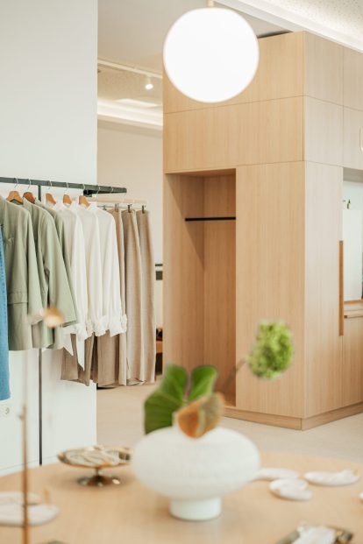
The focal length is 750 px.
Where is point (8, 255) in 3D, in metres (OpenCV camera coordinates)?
(-0.91, -0.09, 3.97)

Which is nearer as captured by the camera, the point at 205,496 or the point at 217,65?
the point at 205,496

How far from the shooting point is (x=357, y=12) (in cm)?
622

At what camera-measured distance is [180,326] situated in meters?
6.63

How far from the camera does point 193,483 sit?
170cm

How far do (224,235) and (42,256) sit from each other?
9.61 feet

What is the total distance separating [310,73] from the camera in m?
5.82

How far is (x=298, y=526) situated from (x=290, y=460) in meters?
0.53

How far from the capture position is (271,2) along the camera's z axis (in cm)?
593

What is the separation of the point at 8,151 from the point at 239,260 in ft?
7.70

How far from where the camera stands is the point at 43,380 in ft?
15.0

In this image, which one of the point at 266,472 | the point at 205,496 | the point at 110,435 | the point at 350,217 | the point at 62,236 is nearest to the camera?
the point at 205,496

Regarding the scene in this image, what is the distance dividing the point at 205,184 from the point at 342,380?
211cm

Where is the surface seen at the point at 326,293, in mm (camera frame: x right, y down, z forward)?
(1157, 175, 6012)

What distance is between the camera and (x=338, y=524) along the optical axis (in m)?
1.79

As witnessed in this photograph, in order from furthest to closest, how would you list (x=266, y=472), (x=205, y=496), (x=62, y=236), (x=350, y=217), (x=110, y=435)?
(x=350, y=217) → (x=110, y=435) → (x=62, y=236) → (x=266, y=472) → (x=205, y=496)

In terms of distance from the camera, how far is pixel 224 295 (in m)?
6.78

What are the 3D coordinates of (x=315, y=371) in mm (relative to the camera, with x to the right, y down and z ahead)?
(1049, 784, 5914)

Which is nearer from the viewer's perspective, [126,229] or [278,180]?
[126,229]

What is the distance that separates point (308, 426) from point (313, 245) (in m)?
1.41

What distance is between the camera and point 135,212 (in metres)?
4.75

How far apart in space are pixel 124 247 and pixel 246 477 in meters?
3.04
